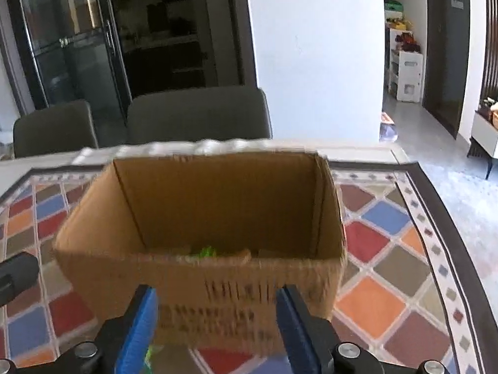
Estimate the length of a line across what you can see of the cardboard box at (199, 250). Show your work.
Physical size ≈ 19.0 cm
Opposite edges: (199, 156), (199, 346)
Apparent size = 346 − 156 = 190 px
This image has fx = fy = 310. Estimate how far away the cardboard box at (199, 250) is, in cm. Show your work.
Distance = focal length × physical size ÷ apparent size = 310 × 19.0 ÷ 190 = 31.0 cm
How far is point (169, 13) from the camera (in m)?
2.925
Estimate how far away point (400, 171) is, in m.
0.502
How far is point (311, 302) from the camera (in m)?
0.201
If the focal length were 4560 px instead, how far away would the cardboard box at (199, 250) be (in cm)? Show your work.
Distance = focal length × physical size ÷ apparent size = 4560 × 19.0 ÷ 190 = 456.0 cm
